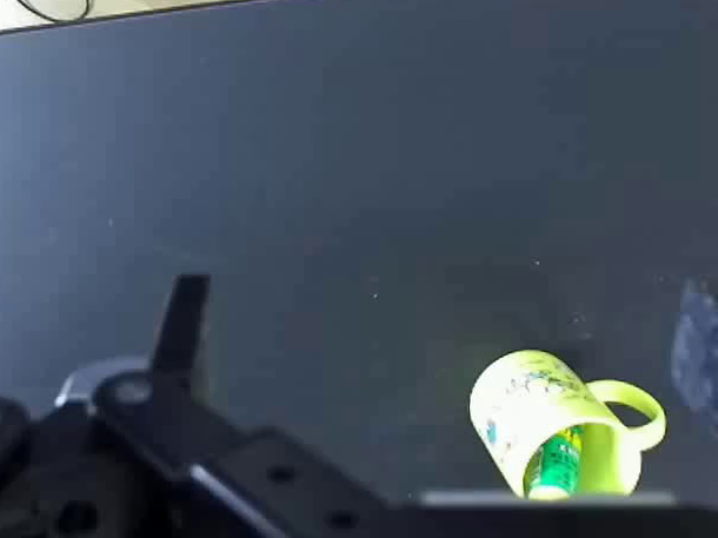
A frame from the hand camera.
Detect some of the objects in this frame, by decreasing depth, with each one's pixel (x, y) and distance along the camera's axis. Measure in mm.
1. yellow-green mug: [525, 398], 597 mm
2. green cylindrical object: [553, 472], 575 mm

